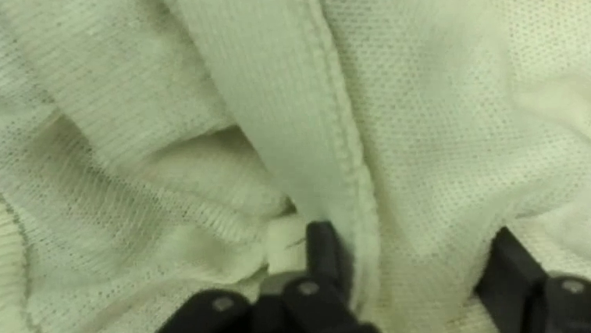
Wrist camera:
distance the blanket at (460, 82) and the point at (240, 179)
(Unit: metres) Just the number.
0.069

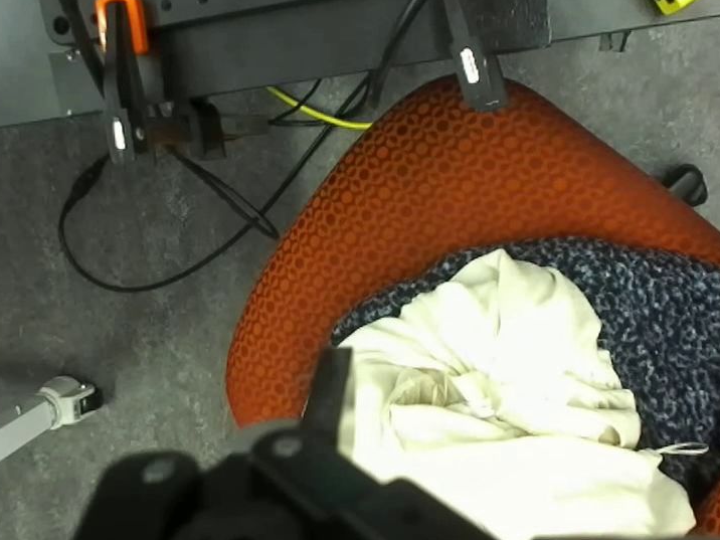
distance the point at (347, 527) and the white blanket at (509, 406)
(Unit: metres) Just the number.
0.521

